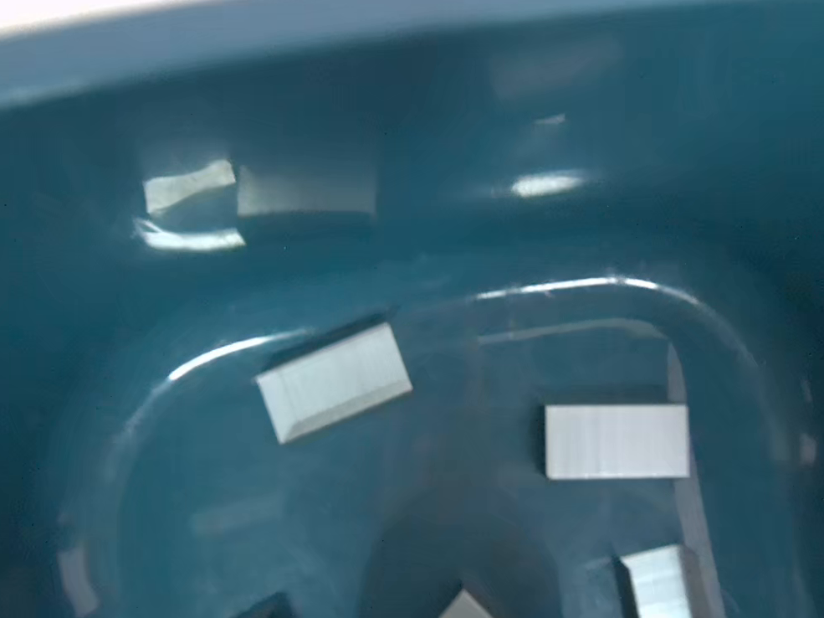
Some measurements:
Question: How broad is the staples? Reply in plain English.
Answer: Roughly 0.013 metres.

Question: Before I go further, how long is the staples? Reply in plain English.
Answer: My estimate is 0.026 metres.

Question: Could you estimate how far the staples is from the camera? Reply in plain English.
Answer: Close to 0.103 metres.

